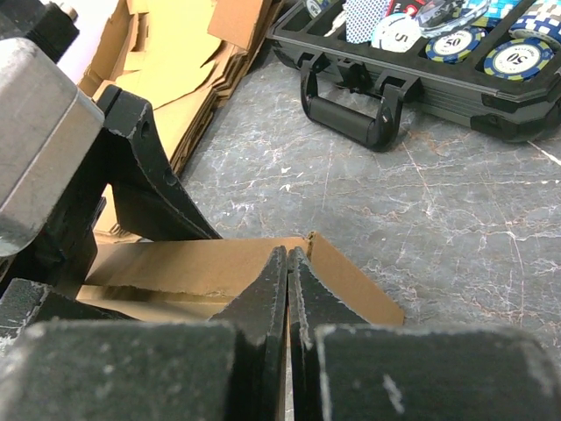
Looking at this photo, is point column 442, row 259 farther from the camera than point column 296, row 271?
Yes.

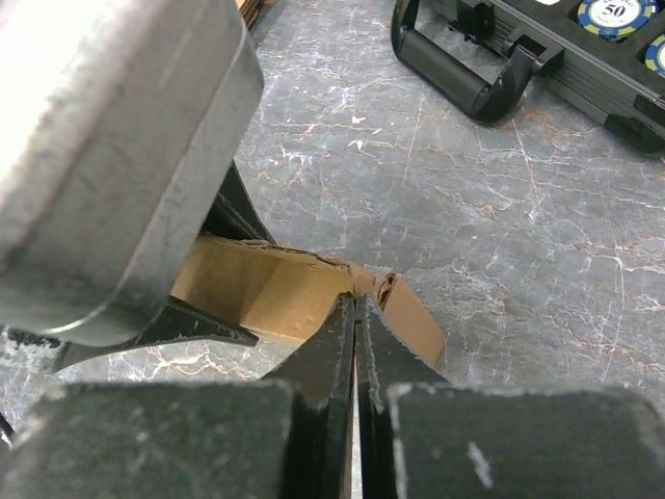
Looking at this photo, is point column 477, row 371 farther from the camera than point column 447, row 236?
No.

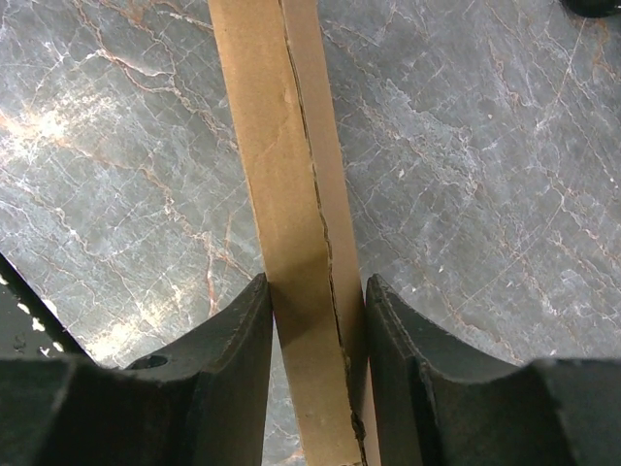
Looking at this photo, is point column 354, row 30 farther from the camera than point column 246, row 103?
Yes.

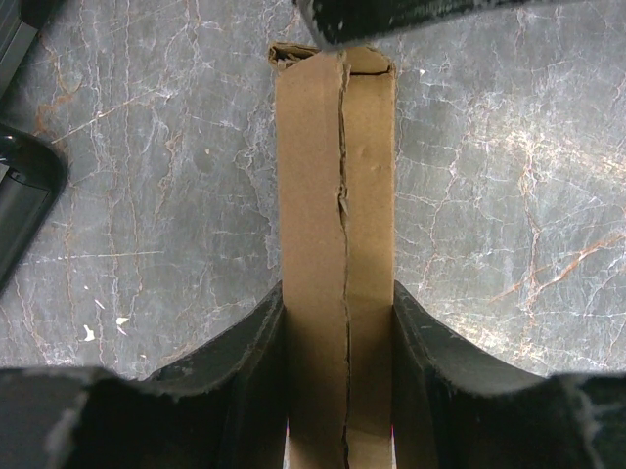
Looking at this photo, is point column 101, row 128 farther from the camera than point column 305, row 208?
Yes.

